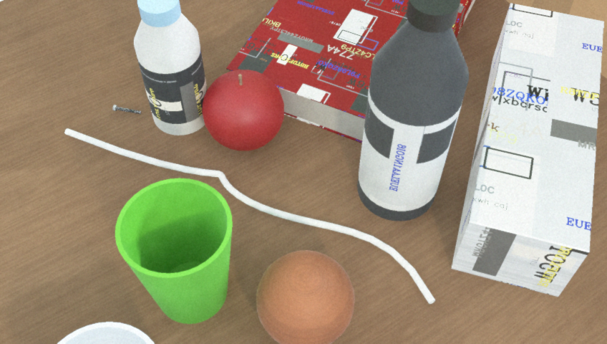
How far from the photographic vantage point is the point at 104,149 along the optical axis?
57.7cm

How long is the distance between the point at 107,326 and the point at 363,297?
0.186 metres

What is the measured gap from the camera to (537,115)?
513mm

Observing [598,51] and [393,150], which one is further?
[598,51]

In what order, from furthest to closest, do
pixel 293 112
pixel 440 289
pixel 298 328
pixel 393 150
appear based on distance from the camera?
1. pixel 293 112
2. pixel 440 289
3. pixel 393 150
4. pixel 298 328

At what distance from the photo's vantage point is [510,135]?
1.643ft

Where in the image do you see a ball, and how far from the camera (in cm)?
[305, 299], 42.7 cm

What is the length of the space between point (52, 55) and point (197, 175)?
0.204 m

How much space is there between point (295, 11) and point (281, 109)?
0.128 m

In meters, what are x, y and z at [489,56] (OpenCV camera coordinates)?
(0.176, -0.110, 0.645)

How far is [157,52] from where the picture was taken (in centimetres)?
51.2

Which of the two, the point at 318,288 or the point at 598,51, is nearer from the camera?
the point at 318,288

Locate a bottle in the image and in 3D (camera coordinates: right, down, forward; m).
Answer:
(411, 112), at (0.069, -0.038, 0.432)

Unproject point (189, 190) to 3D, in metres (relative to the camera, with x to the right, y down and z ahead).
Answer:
(-0.076, 0.013, 0.451)

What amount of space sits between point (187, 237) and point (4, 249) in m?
0.149

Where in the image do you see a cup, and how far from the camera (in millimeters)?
[179,243], 490 millimeters

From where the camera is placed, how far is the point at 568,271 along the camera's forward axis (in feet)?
1.537

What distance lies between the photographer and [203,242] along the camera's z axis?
1.605 feet

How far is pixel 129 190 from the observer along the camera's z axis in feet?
1.811

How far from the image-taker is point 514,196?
469mm
